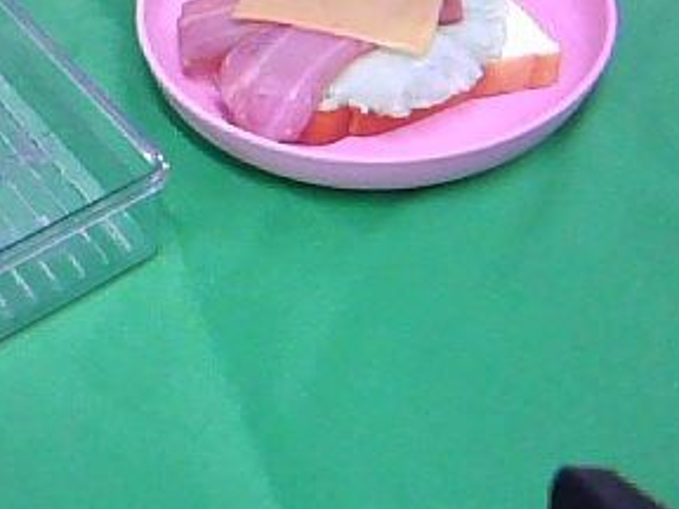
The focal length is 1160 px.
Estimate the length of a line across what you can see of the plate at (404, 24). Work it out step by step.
Real size ≈ 20.8 cm
Endpoints: (137, 24), (616, 24)
Apparent size = 616 - 137 = 479 px
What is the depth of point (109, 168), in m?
0.474
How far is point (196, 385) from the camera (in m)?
0.425
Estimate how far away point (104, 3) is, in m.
0.574
